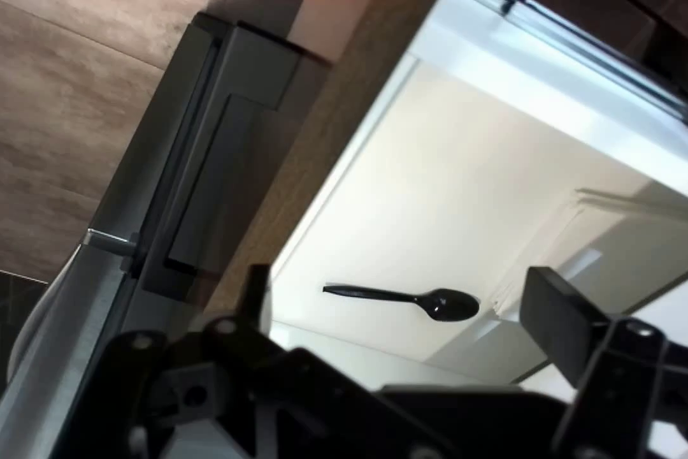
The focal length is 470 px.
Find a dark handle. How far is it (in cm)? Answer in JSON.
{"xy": [348, 291], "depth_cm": 40.5}
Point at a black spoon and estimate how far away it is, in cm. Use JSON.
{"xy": [450, 305], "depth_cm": 40.4}
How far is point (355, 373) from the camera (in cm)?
46.4
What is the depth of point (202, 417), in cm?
11.8
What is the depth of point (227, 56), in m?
0.83
